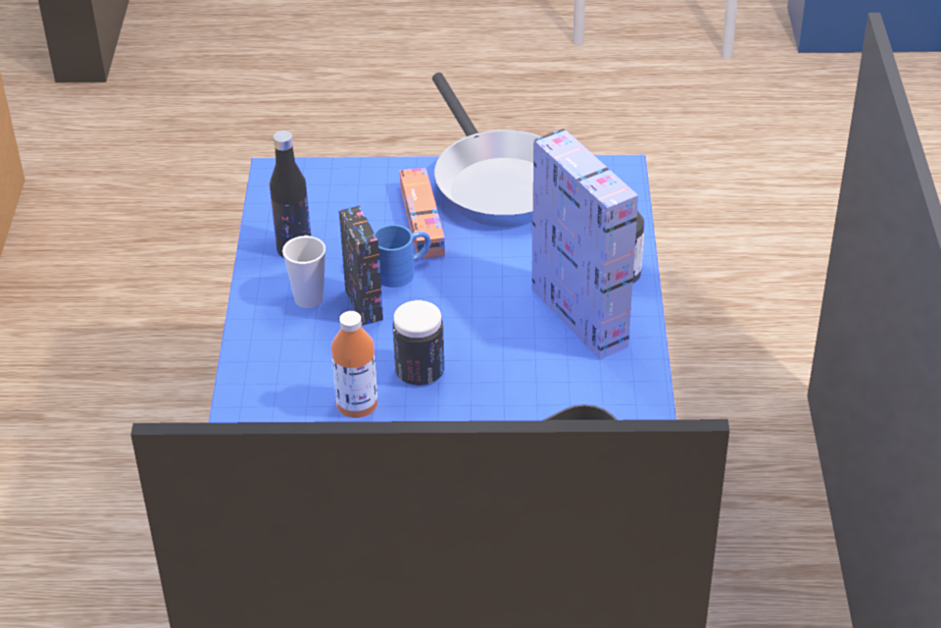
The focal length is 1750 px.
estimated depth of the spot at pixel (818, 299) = 3.74 m
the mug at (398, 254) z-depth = 2.81 m
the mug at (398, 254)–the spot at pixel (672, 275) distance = 1.15 m
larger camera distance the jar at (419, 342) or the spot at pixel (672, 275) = the spot at pixel (672, 275)
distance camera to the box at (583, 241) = 2.62 m
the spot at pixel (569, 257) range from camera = 2.68 m
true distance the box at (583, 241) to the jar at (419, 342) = 0.29 m
